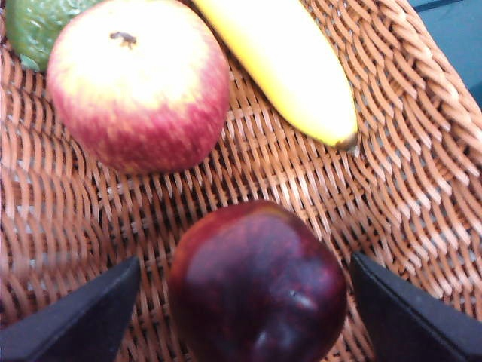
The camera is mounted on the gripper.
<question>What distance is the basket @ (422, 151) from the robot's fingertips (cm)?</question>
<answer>8.8 cm.</answer>
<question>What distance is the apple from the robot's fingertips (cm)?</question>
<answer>7.5 cm.</answer>
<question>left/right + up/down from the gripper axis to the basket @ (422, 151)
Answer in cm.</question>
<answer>Right 7.4 cm, up 3.2 cm.</answer>
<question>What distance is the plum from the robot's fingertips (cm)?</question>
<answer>2.1 cm.</answer>
